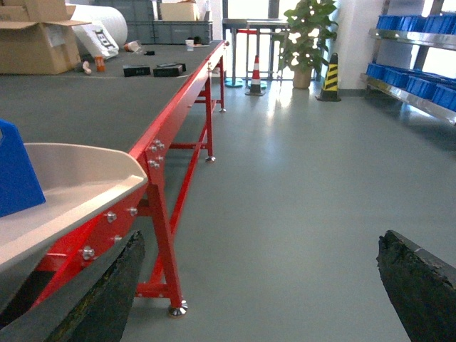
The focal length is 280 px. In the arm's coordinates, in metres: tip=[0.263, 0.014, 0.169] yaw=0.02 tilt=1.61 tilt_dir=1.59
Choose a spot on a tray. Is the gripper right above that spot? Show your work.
Tray: pixel (71, 192)
Going straight down, the gripper lands: below the image
Offset right in the image ≈ -0.181 m
Offset up in the image ≈ 0.174 m
Image right, in the arm's axes = (cos(yaw), sin(yaw)) = (cos(0.02), sin(0.02)) = (1.000, 0.020)
Image up, in the arm's axes = (-sin(yaw), cos(yaw)) = (-0.020, 1.000)
Move = offset right × image right + offset up × image up = -0.181 × (1.000, 0.020) + 0.174 × (-0.020, 1.000) = (-0.184, 0.170) m
New position = tip + move = (0.263, 0.014) + (-0.184, 0.170) = (0.079, 0.184) m
Distance to move = √((-0.184)² + 0.170²) = 0.251 m
Lined up (within 0.02 m)? 0.251 ≥ 0.02, so no
